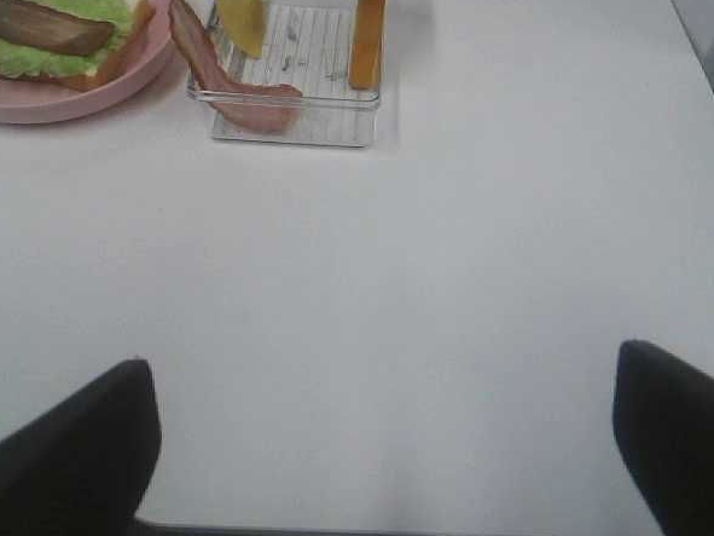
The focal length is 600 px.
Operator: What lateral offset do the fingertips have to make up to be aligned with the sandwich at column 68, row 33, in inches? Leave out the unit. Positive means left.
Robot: +8.8
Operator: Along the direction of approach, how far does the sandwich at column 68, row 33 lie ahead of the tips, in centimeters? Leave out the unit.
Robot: 38.5
